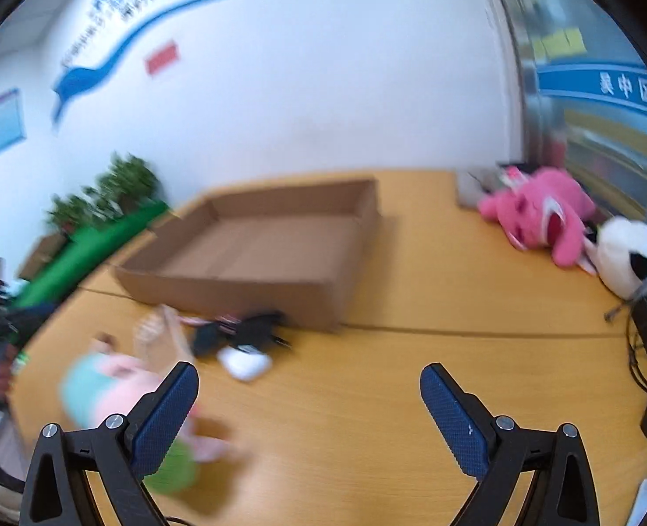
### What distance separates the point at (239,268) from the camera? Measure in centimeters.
That's 48.4 cm.

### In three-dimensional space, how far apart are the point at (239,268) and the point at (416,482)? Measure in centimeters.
About 43.9 cm.

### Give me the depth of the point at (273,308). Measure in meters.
I'd say 0.332 m.

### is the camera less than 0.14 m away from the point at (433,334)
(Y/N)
N

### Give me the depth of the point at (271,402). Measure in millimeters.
Close to 253 mm.

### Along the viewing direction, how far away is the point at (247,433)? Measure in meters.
Looks like 0.223 m.

